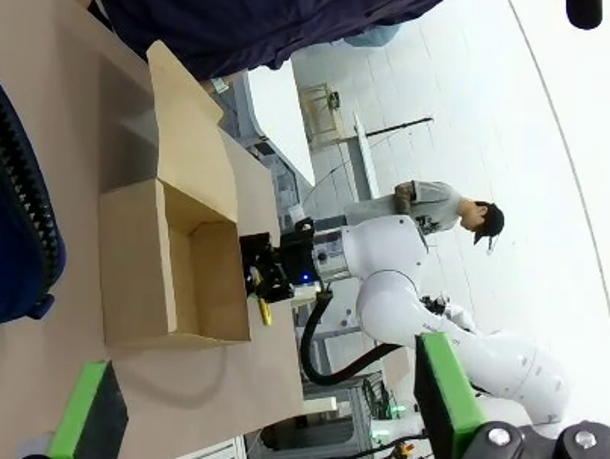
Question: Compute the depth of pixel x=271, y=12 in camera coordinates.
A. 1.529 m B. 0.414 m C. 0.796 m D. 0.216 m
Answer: C

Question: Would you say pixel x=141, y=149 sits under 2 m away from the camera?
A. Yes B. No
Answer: A

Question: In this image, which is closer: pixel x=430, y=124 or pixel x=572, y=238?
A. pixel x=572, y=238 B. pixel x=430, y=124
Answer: A

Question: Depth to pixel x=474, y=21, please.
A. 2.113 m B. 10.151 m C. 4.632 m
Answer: C

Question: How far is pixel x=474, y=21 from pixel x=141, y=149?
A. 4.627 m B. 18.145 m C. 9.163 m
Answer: A

